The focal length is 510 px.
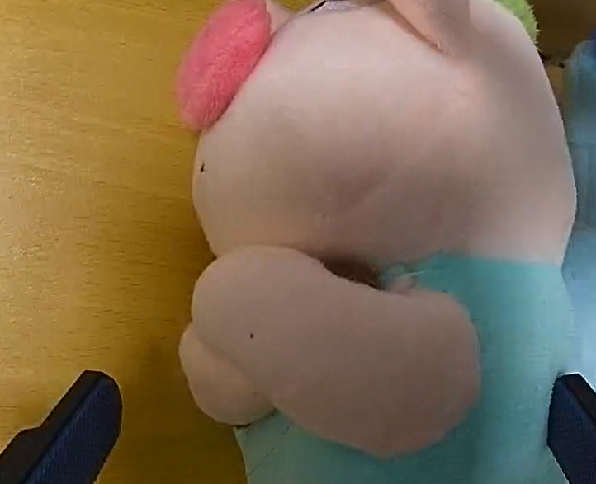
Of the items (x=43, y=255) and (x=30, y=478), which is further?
(x=43, y=255)

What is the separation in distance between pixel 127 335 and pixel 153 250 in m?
0.03

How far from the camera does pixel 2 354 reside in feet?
0.44

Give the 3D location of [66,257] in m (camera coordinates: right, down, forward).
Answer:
(-0.070, 0.005, 0.143)

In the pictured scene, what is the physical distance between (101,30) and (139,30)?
0.01 meters

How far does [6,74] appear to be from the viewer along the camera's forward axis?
13.2cm

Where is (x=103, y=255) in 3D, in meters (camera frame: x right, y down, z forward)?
(-0.059, 0.004, 0.148)

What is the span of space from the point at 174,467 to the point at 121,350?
4.4 centimetres

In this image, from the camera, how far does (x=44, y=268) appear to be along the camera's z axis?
0.458 feet

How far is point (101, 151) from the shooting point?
147mm

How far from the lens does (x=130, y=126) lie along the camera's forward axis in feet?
0.49

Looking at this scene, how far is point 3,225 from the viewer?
0.13 meters

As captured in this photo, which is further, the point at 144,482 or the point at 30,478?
the point at 144,482

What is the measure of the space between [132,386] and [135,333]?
0.02 m

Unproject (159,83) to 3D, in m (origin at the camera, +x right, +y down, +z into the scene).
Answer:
(-0.045, -0.050, 0.154)

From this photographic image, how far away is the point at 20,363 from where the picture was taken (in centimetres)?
13.6

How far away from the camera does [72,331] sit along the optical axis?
0.470 ft

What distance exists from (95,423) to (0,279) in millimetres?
64

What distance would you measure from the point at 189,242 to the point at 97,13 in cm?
8.1

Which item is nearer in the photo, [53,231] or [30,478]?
[30,478]

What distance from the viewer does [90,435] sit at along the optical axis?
0.10 meters
